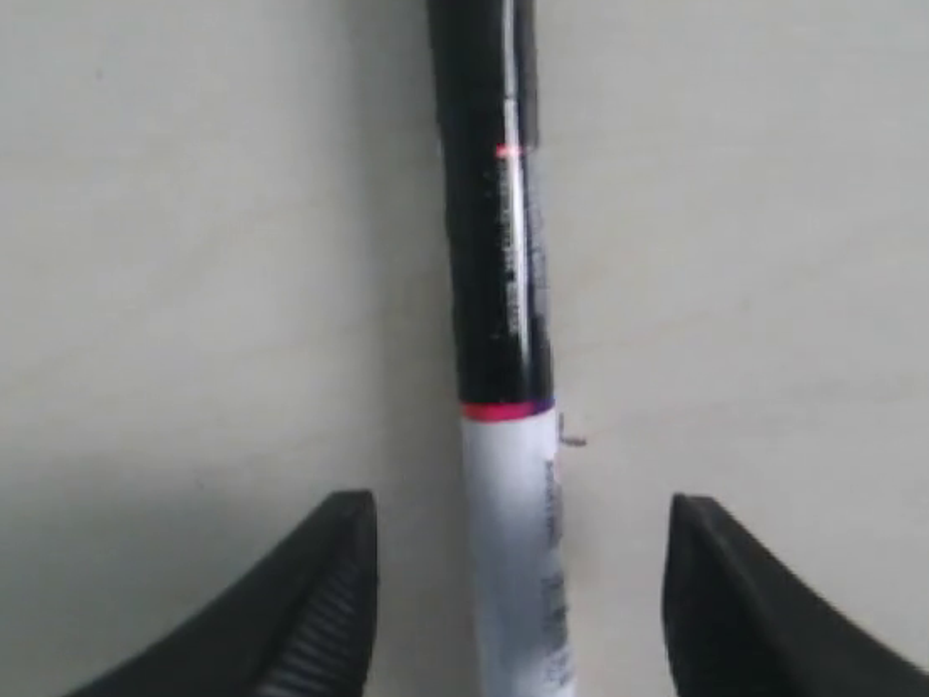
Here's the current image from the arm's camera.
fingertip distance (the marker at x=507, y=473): 1.3 cm.
